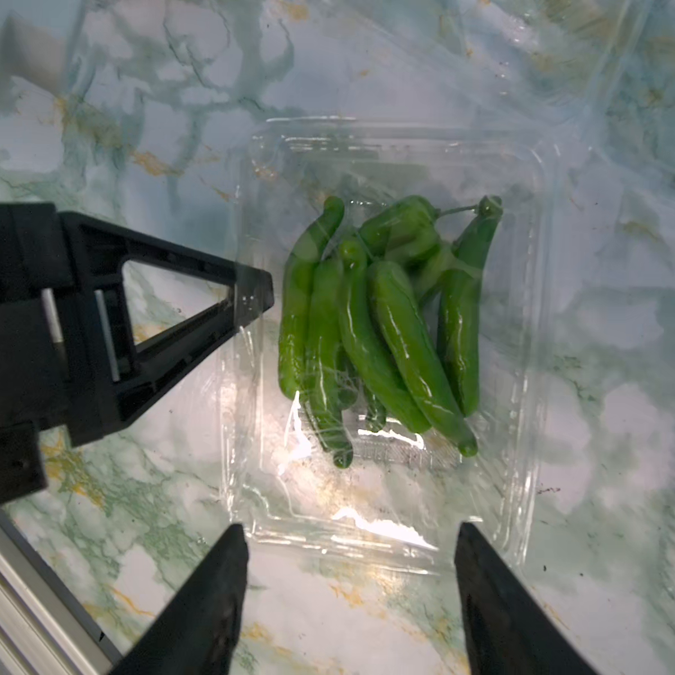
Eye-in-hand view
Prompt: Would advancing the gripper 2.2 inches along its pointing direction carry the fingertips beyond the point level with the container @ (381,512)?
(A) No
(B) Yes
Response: (A)

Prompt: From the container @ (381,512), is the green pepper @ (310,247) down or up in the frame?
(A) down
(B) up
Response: (B)

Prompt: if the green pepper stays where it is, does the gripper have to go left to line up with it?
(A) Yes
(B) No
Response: (A)

